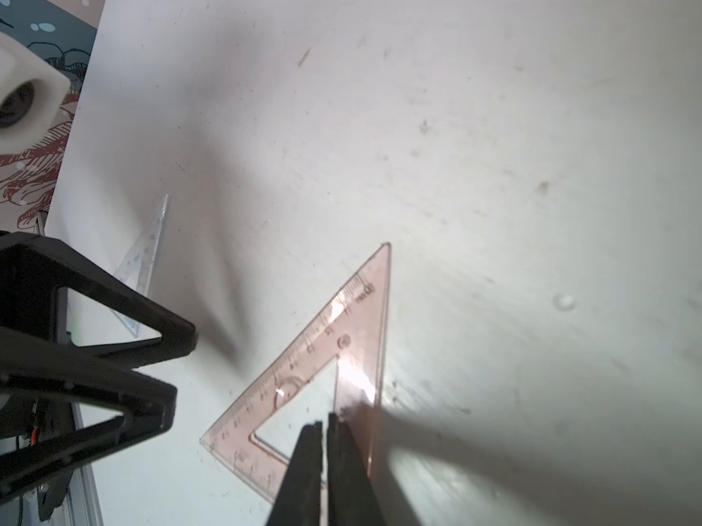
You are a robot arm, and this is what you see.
Ranking pixel column 20, row 53 and pixel column 191, row 13 by depth, the farther comes out as pixel column 191, row 13.
The camera sees pixel column 512, row 114 at a depth of 7.9 cm.
From where the picture was taken, pixel column 519, row 375 is about 7.5 cm away.
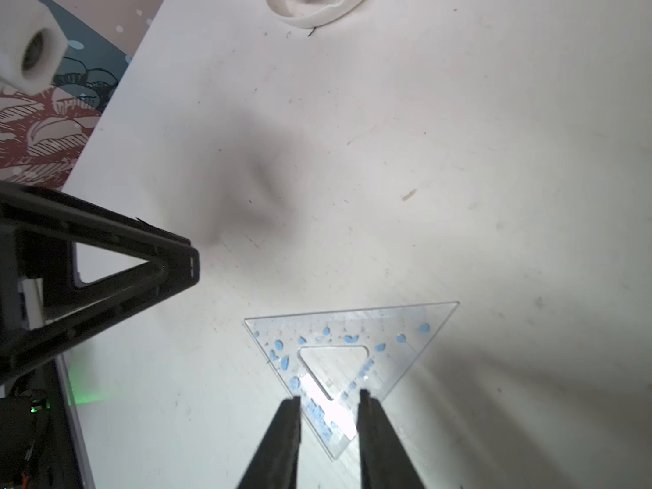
Ranking pixel column 29, row 199 and pixel column 398, row 160 by depth, the farther comes out as pixel column 398, row 160.
The camera sees pixel column 493, row 394 at a depth of 11.2 cm.
From where the picture was taken, pixel column 576, row 380 is about 10.2 cm away.
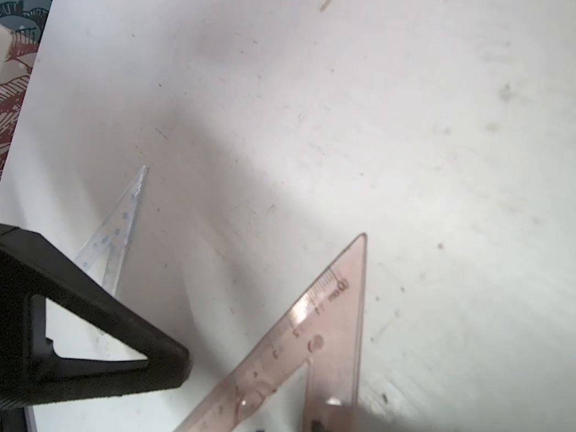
Ranking pixel column 491, row 85 and pixel column 169, row 147 by depth, the farther comes out as pixel column 169, row 147.
The camera sees pixel column 129, row 122 at a depth of 20.3 cm.
From where the picture was taken, pixel column 58, row 127 is about 29.8 cm away.
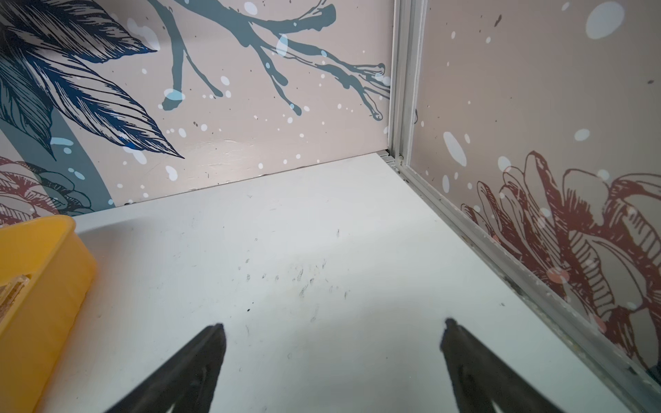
Ranking pixel column 387, row 288 and pixel column 259, row 93 by depth, the farther comes out as pixel column 259, row 93.
The camera sees pixel column 587, row 380 at a depth of 17.5 cm.
From where the picture was taken, pixel column 392, row 21 is about 43.1 cm away.
